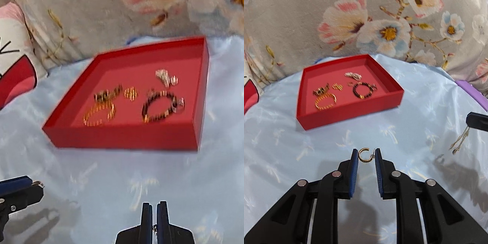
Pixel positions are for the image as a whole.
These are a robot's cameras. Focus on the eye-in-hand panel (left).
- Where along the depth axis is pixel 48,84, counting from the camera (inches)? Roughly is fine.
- Roughly 24 inches
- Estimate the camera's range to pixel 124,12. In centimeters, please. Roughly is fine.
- Roughly 50 centimeters
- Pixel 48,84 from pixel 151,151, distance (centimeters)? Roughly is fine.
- Roughly 40 centimeters
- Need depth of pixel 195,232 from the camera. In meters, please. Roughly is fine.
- Roughly 0.21 meters
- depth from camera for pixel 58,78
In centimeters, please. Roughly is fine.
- Roughly 61 centimeters
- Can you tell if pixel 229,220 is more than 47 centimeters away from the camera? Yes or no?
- No
